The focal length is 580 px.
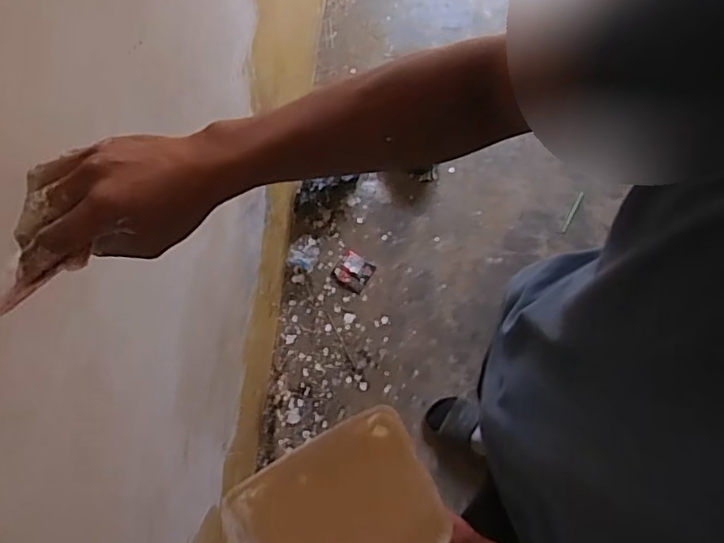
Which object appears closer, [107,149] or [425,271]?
[107,149]

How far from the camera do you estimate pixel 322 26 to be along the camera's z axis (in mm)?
1682

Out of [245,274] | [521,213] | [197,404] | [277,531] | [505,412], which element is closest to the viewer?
[277,531]

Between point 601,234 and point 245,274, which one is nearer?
point 245,274

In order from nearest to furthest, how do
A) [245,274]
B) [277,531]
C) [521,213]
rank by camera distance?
[277,531] → [245,274] → [521,213]

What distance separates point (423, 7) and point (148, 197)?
1.518m

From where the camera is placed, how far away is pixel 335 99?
1.355 ft

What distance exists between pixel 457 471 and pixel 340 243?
2.017ft

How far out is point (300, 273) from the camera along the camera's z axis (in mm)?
1486

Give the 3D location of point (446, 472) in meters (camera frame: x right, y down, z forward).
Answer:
(0.189, 0.449, 1.305)

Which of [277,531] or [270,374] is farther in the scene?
[270,374]

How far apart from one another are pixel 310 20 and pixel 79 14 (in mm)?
1179

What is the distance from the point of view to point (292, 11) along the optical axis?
161.1cm

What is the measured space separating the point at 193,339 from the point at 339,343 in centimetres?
51.8

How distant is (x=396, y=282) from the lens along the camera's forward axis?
147.7 cm

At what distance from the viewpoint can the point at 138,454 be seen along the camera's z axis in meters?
0.842

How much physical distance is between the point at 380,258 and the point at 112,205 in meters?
1.151

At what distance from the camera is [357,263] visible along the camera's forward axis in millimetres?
1488

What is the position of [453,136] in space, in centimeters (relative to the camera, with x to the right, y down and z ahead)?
(6.9, -10.1, 43.6)

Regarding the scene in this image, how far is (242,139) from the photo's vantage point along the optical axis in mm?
405

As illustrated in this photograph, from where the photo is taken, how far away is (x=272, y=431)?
4.452 feet

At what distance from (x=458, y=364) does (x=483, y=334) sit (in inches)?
3.80

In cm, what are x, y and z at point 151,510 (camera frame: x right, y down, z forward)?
(-31.5, 35.7, 86.4)
